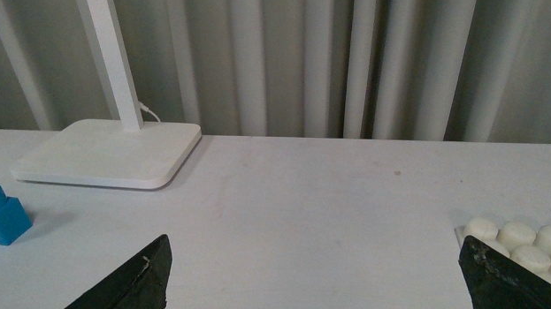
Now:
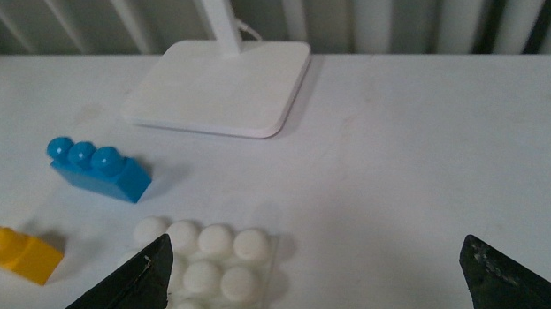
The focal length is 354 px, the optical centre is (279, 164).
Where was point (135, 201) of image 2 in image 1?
[9, 243]
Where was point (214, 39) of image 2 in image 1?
[117, 119]
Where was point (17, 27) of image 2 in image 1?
out of view
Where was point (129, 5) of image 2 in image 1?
[38, 86]
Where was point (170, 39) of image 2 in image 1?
[74, 119]
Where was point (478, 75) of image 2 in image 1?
[327, 150]
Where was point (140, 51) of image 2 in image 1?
[41, 129]
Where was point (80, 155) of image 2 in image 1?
out of view
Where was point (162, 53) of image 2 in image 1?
[63, 128]
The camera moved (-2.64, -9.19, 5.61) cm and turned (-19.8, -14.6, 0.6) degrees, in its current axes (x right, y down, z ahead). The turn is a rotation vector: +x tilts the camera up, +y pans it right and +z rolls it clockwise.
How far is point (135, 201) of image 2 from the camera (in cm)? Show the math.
Same point in image 1: (9, 243)
Lens distortion: small
Without the rotation = (9, 243) rotated by (19.8, 14.6, -0.6) degrees = (134, 118)
Shift in y = 118 - 201 = -83 px
Pixels from centre = 118 - 164 = -46 px
Depth = (focal length × move down - pixels from centre × move ahead) / shift = (354 × (-9.19) - (-46) × 5.61) / (-83) = (-3253.26 - (-258.06)) / (-83) = -2995.2 / (-83) = 36.1 cm
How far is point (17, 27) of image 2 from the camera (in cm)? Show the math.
Same point in image 1: out of view, so can't triangulate
Depth by eye ≈ 63.6 cm
